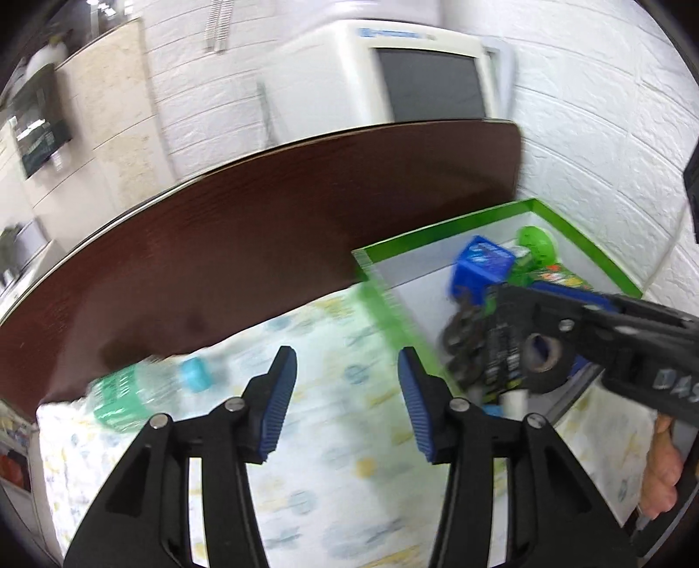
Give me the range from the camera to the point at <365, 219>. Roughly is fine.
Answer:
The depth is 0.22 meters.
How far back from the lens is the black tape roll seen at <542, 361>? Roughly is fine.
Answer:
Somewhere near 0.18 meters.
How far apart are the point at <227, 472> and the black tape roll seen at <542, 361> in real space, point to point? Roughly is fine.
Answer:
Around 0.23 meters.
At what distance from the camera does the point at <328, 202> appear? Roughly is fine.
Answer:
About 0.20 meters from the camera.
